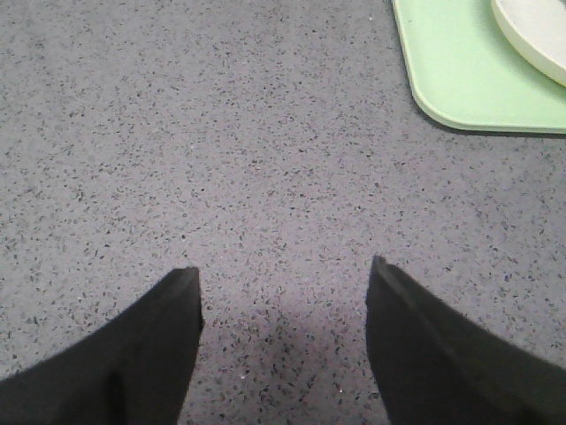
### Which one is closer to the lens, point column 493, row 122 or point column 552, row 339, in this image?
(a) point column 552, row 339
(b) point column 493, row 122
(a)

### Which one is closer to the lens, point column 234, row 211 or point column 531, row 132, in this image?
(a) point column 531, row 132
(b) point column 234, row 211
(b)

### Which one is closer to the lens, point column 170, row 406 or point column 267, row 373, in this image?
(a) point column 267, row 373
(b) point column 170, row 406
(b)

